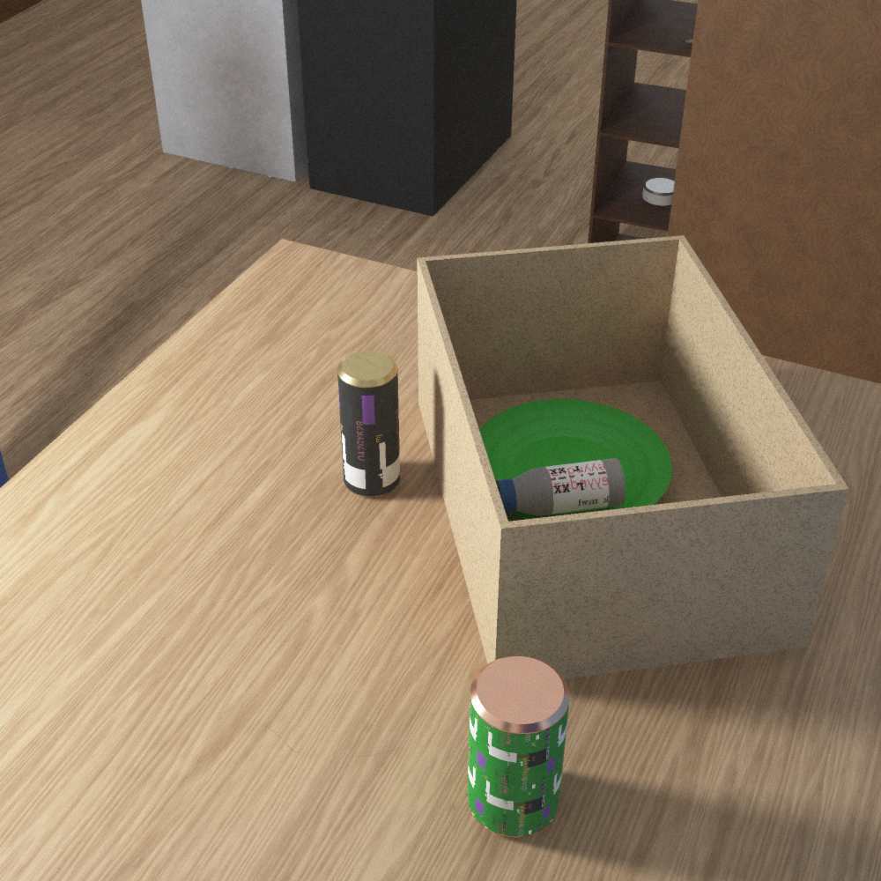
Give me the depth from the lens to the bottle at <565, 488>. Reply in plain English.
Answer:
110.3 cm from the camera.
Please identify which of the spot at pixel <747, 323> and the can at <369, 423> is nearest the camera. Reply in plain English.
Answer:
It looks like the can at <369, 423> is nearer.
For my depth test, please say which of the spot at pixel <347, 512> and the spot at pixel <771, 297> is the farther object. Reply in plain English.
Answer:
I think the spot at pixel <771, 297>.
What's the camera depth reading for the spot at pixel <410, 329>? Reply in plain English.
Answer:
The depth is 139.4 cm.
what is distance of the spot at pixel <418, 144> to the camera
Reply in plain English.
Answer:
About 323.6 cm from the camera.
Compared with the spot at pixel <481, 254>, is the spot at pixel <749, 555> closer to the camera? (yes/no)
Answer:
yes
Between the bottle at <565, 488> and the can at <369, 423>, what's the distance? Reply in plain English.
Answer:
It's about 18.1 cm.
